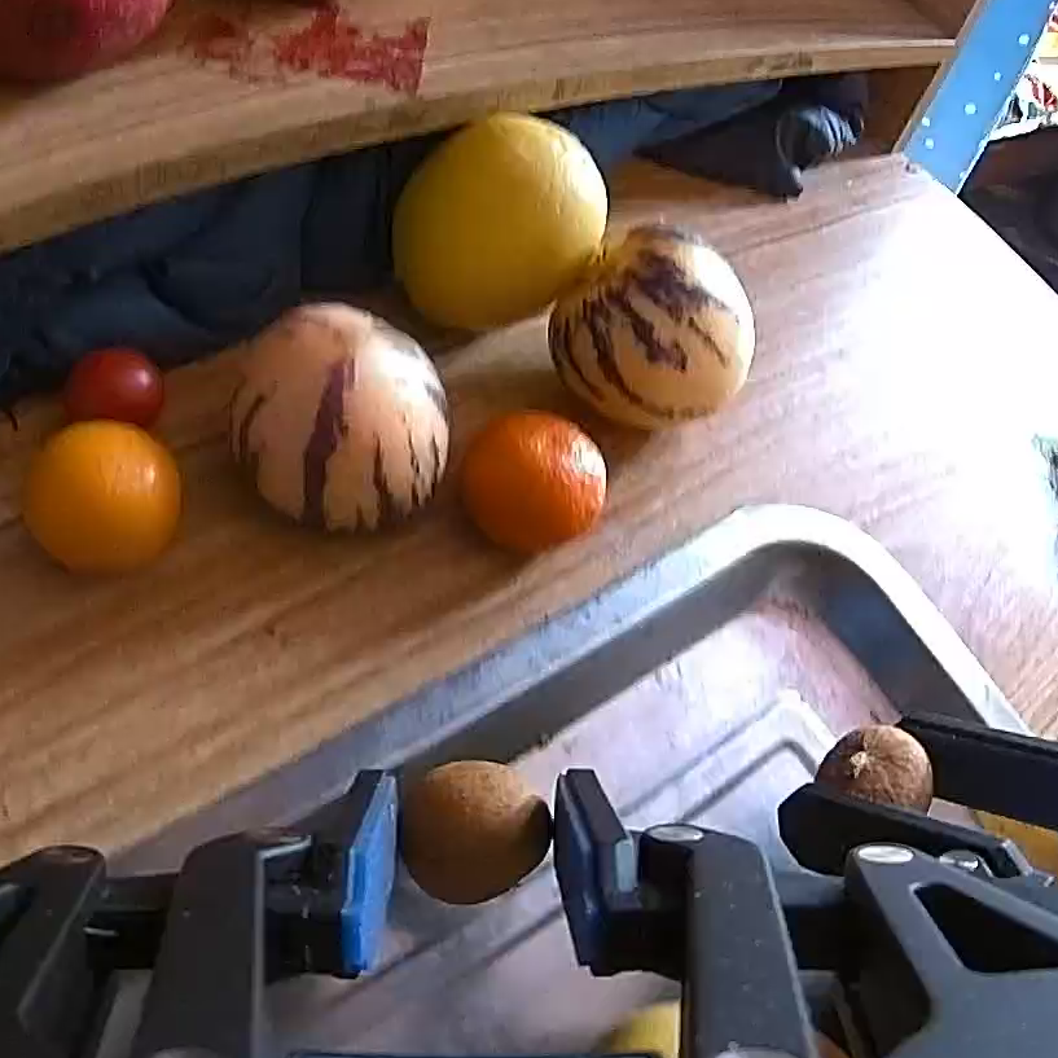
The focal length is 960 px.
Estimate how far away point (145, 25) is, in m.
0.188
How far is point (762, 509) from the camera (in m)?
0.237
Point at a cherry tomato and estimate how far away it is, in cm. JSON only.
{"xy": [117, 380], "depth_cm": 21.2}
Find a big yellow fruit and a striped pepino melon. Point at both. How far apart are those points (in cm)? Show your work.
Big yellow fruit: at (499, 223), depth ≈ 23.1 cm
Striped pepino melon: at (339, 421), depth ≈ 19.3 cm
Offset across the image ≈ 6.6 cm
Depth offset = 23.1 - 19.3 = 3.8 cm
Straight-line distance = √(offset across the image² + depth offset²) = √(6.6² + 3.8²) = 7.6 cm
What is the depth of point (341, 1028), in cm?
16.6
